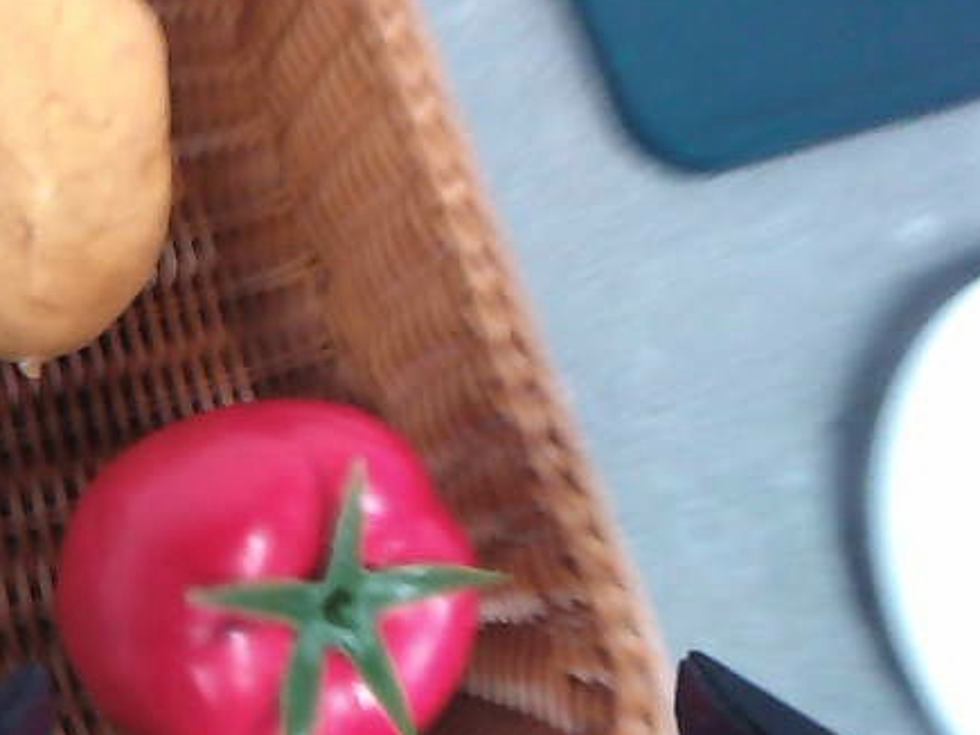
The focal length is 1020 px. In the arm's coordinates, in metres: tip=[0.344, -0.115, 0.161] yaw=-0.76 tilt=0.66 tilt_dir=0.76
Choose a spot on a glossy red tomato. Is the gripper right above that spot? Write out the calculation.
Glossy red tomato: pixel (271, 589)
Where the gripper would land: (358, 712)
Error right in the picture ~ -0.016 m
Error up in the picture ~ 0.020 m
Picture right, in the arm's axes = (cos(yaw), sin(yaw)) = (cos(-0.76), sin(-0.76)) = (0.725, -0.689)
Picture up, in the arm's axes = (-sin(yaw), cos(yaw)) = (0.689, 0.725)
Move = error right * picture right + error up * picture up = -0.016 * (0.725, -0.689) + 0.020 * (0.689, 0.725) = (0.002, 0.026) m
Goal = tip + move = (0.344, -0.115) + (0.002, 0.026) = (0.346, -0.089) m
Distance to move = sqrt(0.002**2 + 0.026**2) = 0.026 m
Lined up (within 0.02 m)? 0.026 >= 0.02, so no
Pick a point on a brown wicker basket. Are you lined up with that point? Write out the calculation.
Brown wicker basket: pixel (519, 373)
Where the gripper would land: (358, 712)
Error right in the picture ~ 0.034 m
Error up in the picture ~ 0.070 m
Picture right, in the arm's axes = (cos(yaw), sin(yaw)) = (cos(-0.76), sin(-0.76)) = (0.725, -0.689)
Picture up, in the arm's axes = (-sin(yaw), cos(yaw)) = (0.689, 0.725)
Move = error right * picture right + error up * picture up = 0.034 * (0.725, -0.689) + 0.070 * (0.689, 0.725) = (0.073, 0.027) m
Goal = tip + move = (0.344, -0.115) + (0.073, 0.027) = (0.417, -0.088) m
Distance to move = sqrt(0.073**2 + 0.027**2) = 0.078 m
Lined up (within 0.02 m)? 0.078 >= 0.02, so no
